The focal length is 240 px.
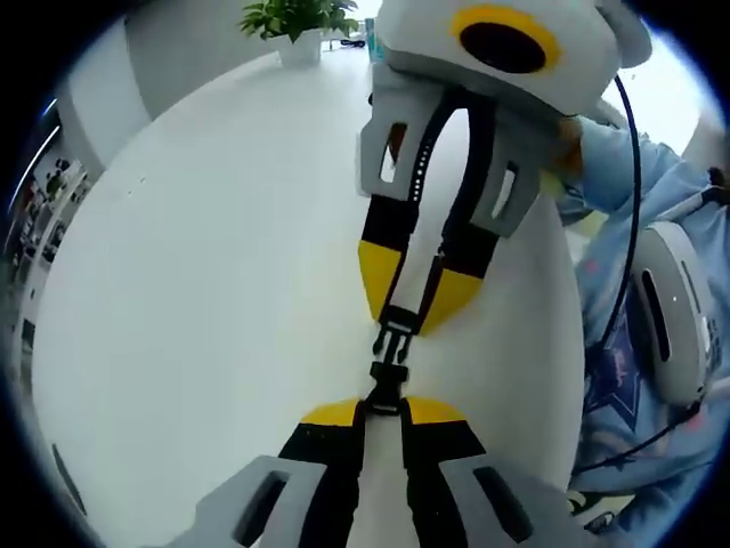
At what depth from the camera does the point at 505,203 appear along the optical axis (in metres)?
0.096

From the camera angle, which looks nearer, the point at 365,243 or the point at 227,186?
the point at 365,243

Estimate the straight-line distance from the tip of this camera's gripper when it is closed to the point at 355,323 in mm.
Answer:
38

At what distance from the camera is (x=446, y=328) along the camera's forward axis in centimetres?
14.8

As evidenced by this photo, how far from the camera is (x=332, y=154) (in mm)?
222

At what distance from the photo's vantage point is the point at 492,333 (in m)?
0.146

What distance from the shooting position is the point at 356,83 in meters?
0.342

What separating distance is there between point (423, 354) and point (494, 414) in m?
0.063

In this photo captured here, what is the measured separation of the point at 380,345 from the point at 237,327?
9.6 cm

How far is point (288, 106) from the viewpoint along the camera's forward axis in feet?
0.960

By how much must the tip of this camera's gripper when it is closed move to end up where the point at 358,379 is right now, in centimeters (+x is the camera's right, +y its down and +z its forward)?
(-0.7, 0.3, 0.9)

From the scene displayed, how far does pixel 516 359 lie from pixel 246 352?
0.178 metres

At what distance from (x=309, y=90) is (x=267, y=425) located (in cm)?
50.1

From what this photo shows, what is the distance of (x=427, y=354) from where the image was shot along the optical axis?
0.460 feet

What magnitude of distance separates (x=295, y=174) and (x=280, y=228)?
0.231 feet

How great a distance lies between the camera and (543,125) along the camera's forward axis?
0.220ft

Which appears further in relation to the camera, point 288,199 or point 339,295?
point 288,199

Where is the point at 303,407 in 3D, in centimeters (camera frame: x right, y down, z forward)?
(-4.2, 7.0, 12.4)

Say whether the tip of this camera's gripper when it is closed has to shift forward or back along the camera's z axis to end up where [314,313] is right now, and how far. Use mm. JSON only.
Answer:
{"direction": "forward", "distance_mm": 25}

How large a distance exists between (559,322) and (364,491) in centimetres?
18.3

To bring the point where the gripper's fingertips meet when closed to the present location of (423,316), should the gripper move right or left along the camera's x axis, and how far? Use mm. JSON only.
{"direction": "right", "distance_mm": 28}

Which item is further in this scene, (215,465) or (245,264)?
(245,264)

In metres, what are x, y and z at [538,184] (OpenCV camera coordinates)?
(0.074, -0.047, 0.084)

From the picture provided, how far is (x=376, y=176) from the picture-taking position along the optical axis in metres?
0.100

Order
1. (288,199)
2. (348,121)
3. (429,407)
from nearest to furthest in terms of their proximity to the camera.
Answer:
(429,407) < (288,199) < (348,121)

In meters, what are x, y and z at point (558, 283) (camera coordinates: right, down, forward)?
(0.157, -0.003, 0.165)

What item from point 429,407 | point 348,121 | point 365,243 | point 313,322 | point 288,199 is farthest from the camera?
point 348,121
